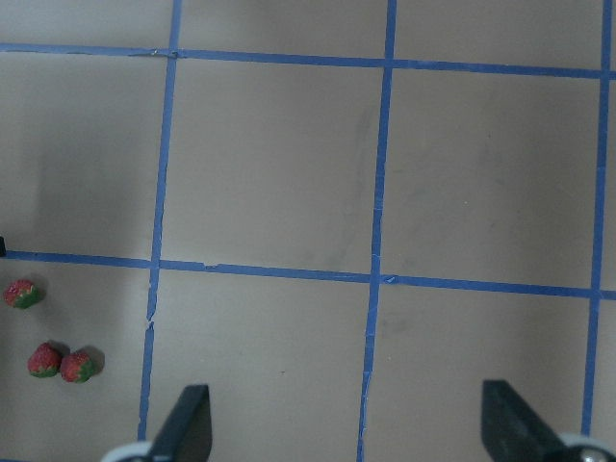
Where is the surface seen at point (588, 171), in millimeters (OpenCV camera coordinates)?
(301, -65, 481)

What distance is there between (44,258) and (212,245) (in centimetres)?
19.1

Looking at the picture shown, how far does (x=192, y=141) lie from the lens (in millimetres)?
499

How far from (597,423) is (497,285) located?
18.1 centimetres

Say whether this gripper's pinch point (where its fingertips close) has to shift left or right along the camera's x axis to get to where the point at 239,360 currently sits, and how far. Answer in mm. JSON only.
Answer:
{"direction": "left", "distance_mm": 89}

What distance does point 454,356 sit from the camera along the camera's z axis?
1.587 ft

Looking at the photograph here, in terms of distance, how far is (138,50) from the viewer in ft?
1.653

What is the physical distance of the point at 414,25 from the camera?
49.2cm

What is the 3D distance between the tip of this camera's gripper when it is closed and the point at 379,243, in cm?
33.8

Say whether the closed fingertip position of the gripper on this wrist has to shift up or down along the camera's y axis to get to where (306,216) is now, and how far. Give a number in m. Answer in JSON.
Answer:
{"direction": "up", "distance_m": 0.076}

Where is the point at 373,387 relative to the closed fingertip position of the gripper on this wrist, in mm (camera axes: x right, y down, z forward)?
(58, 111, 326)

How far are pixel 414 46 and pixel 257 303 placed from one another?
1.088 ft

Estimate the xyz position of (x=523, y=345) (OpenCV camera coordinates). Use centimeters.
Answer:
(23.0, 12.1, 48.1)

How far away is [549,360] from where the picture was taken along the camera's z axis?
0.480 m

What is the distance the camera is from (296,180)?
49.4 cm

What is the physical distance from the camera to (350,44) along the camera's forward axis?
49.5 cm

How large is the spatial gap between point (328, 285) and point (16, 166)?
0.378 m

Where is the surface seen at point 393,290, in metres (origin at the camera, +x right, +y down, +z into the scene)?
(0.091, 0.063, 0.488)

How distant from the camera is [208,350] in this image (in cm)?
49.4

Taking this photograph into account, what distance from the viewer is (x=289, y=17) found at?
49.8 centimetres

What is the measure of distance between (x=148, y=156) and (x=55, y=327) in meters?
0.220

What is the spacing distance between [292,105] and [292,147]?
0.047 meters
